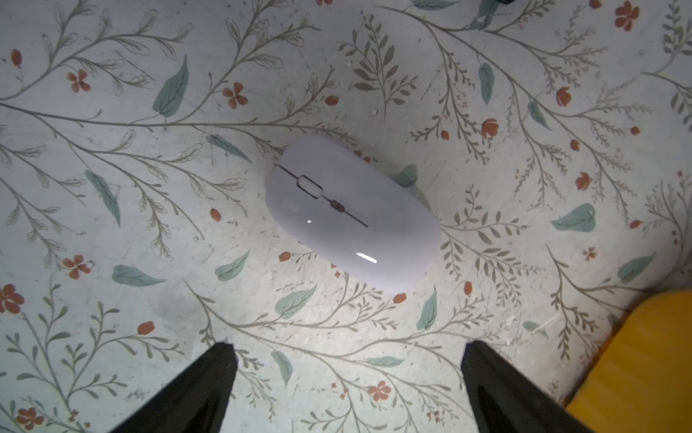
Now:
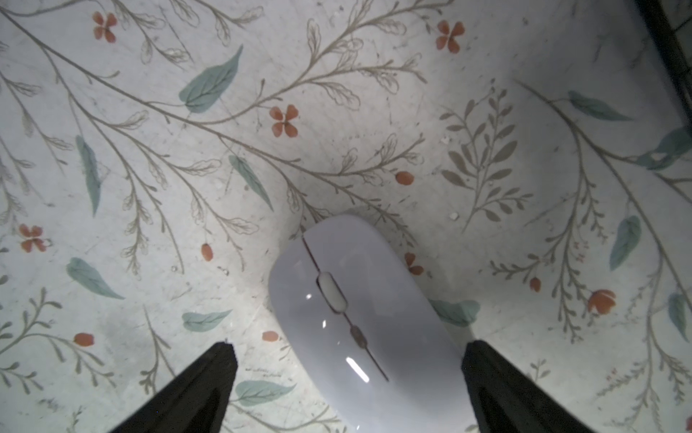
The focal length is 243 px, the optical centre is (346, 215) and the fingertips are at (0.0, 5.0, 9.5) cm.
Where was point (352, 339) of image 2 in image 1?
[333, 209]
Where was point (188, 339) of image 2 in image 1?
[226, 288]
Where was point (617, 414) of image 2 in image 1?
[532, 199]
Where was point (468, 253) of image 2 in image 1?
[394, 133]
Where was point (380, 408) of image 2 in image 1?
[371, 244]
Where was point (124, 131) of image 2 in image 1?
[121, 151]
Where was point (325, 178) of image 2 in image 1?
[279, 123]
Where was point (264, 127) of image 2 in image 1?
[222, 105]
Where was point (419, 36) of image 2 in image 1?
[303, 2]
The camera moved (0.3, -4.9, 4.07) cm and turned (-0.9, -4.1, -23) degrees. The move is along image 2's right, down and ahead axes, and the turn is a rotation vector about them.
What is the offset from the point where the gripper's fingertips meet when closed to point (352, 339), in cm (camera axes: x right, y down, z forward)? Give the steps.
In image 1: (333, 209)
Lens distortion: small
Corrected for the turn = (333, 209) rotated by (0.9, 4.1, 23) degrees = (354, 204)
Disparity in y = 204 - 339 = -135 px
Pixels from centre = 204 - 215 = -11 px
Depth = (focal length · move down - pixels from centre · move ahead) / disparity = (243 · (-4.9) - (-11) · 4.07) / (-135) = (-1190.7 - (-44.77)) / (-135) = -1145.93 / (-135) = 8.5 cm
Right of the camera ≈ 0.2 cm
Down from the camera ≈ 4.1 cm
From the fingertips = (right, down, depth) - fingertips = (0.2, 4.1, 8.5) - (0.0, 5.0, 9.5) = (0.2, -0.9, -1.0) cm
If I closed now, would that point be between the fingertips? maybe
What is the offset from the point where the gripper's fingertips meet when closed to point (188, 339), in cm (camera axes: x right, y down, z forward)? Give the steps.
In image 1: (226, 288)
Lens distortion: small
Corrected for the turn = (226, 288) rotated by (0.9, 4.1, 23) degrees = (230, 234)
Disparity in y = 234 - 339 = -105 px
Pixels from centre = 234 - 215 = 19 px
Depth = (focal length · move down - pixels from centre · move ahead) / disparity = (243 · (-4.9) - 19 · 4.07) / (-105) = (-1190.7 - 77.33) / (-105) = -1268.03 / (-105) = 12.1 cm
Right of the camera ≈ -7.9 cm
Down from the camera ≈ 5.8 cm
From the fingertips = (right, down, depth) - fingertips = (-7.9, 5.8, 12.1) - (0.0, 5.0, 9.5) = (-7.9, 0.8, 2.6) cm
If I closed now, would that point be between the fingertips? no
